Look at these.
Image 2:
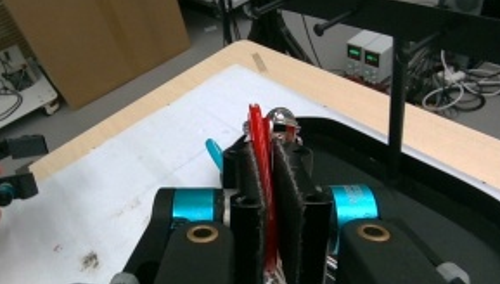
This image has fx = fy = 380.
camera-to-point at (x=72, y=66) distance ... 173.0 centimeters
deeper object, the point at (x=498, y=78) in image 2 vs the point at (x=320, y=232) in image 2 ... the point at (x=498, y=78) in image 2
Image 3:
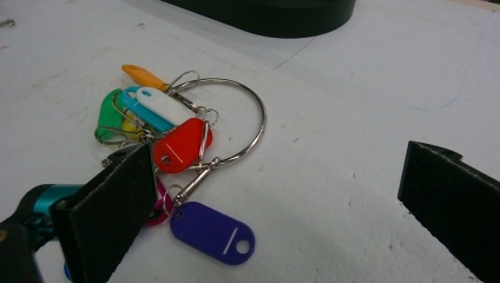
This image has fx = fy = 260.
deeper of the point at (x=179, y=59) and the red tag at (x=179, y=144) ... the point at (x=179, y=59)
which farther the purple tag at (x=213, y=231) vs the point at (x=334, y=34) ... the point at (x=334, y=34)
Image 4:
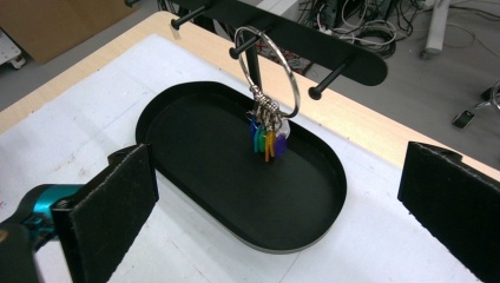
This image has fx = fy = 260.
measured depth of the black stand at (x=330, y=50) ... 17.0 centimeters
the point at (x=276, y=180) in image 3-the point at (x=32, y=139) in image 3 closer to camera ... the point at (x=276, y=180) in image 3
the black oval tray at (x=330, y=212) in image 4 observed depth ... 29.3 centimeters
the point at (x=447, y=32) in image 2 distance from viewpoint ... 23.8 centimeters
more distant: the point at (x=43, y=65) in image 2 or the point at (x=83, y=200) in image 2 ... the point at (x=43, y=65) in image 2
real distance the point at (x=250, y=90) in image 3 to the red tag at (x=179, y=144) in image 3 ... 8.0 centimeters
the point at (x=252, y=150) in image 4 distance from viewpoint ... 34.9 centimeters
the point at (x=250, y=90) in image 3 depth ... 20.3 centimeters
